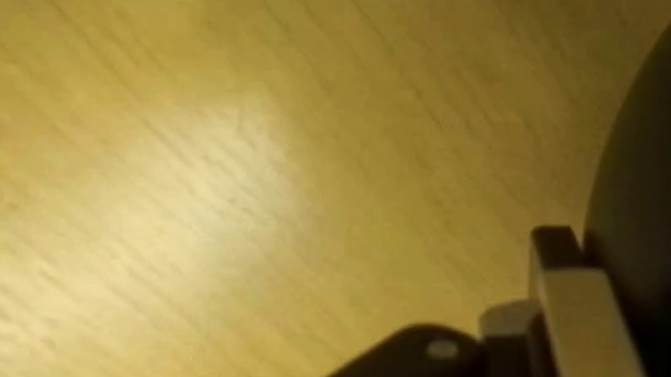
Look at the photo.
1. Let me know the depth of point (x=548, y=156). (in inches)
roughly 9.9 in
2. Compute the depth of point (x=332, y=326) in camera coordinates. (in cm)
roughly 24.9 cm
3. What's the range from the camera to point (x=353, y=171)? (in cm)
roughly 23.6 cm
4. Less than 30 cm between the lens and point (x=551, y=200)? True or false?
true
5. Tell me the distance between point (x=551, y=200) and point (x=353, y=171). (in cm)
roughly 6.1 cm
